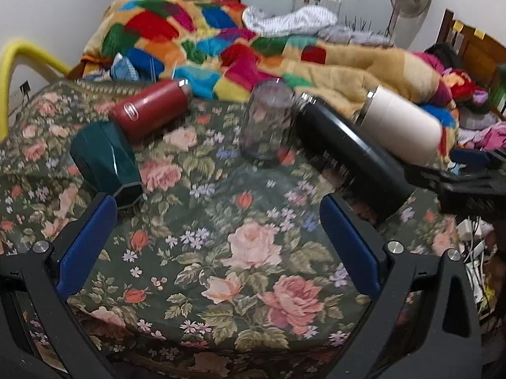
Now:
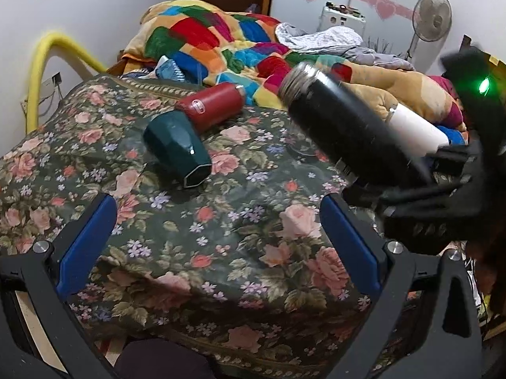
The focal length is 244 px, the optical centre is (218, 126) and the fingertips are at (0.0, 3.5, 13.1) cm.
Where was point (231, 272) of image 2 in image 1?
[169, 310]
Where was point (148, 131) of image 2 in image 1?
[73, 146]
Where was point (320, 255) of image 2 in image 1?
[279, 286]
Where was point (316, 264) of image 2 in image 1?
[274, 298]
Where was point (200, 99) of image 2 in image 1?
[133, 103]
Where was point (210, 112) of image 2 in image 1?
[146, 116]
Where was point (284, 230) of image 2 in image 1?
[233, 258]
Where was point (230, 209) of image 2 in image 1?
[168, 232]
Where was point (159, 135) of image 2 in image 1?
[81, 152]
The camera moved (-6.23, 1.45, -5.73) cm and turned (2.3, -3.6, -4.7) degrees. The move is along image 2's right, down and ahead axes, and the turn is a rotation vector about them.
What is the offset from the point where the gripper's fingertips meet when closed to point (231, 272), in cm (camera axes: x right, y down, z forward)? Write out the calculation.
In image 1: (169, 310)
Lens distortion: too large to triangulate
Depth by eye ≈ 22.6 cm
Right of the camera ≈ 1.4 cm
Down from the camera ≈ 15.6 cm
From the fingertips = (right, down, depth) − fingertips = (1.4, 15.6, 22.6) − (0.0, 3.5, 13.1) = (1.4, 12.1, 9.5) cm
Between the fingers? no
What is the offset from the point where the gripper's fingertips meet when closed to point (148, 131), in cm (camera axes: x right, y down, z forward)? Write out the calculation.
In image 1: (73, 146)
Lens distortion: too large to triangulate
Depth by eye ≈ 31.2 cm
Right of the camera ≈ -9.2 cm
Down from the camera ≈ 0.6 cm
From the fingertips = (right, down, depth) − fingertips = (-9.2, 0.6, 31.2) − (0.0, 3.5, 13.1) = (-9.2, -2.9, 18.1) cm
Between the fingers? no
